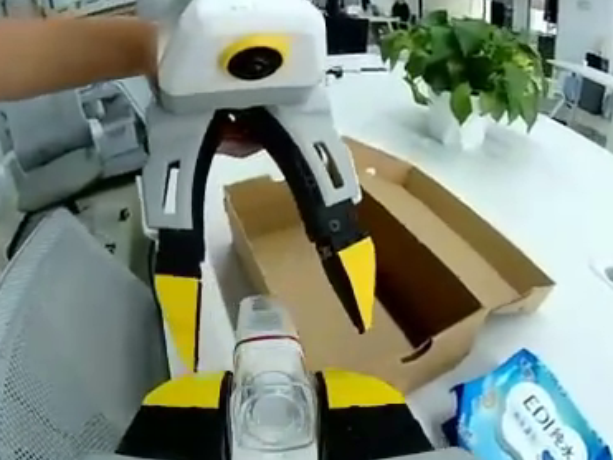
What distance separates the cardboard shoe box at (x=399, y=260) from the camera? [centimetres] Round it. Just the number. 36
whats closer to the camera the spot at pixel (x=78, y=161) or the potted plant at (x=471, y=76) potted plant at (x=471, y=76)
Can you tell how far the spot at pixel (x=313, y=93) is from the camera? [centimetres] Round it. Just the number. 17
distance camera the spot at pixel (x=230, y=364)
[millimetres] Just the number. 321
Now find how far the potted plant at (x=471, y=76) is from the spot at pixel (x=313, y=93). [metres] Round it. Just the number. 0.56
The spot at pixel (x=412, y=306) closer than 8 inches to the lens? No.
